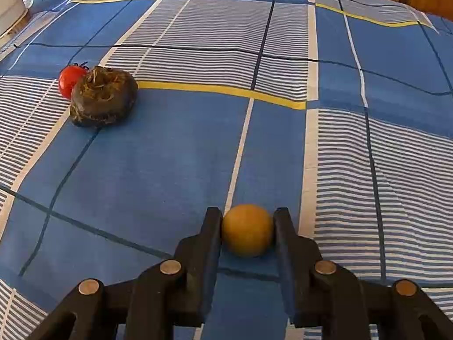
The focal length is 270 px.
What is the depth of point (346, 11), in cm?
26.1
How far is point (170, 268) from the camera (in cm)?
7.6
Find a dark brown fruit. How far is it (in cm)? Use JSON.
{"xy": [103, 96], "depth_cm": 15.0}
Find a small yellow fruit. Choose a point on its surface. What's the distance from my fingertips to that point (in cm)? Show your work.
Where the fingertips would meet: pixel (249, 218), depth ≈ 12.9 cm
Small yellow fruit: pixel (247, 235), depth ≈ 10.7 cm
Ahead = object depth − fingertip depth = 10.7 − 12.9 = -2.2 cm
Right of the fingertips ≈ -0.1 cm
Down from the fingertips ≈ 0.1 cm
Total distance = √(ahead² + right² + down²) = √((-2.2)² + (-0.1)² + 0.1²) = 2.2 cm
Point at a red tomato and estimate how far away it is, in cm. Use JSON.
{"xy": [70, 80], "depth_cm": 16.3}
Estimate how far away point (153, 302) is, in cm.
6.1
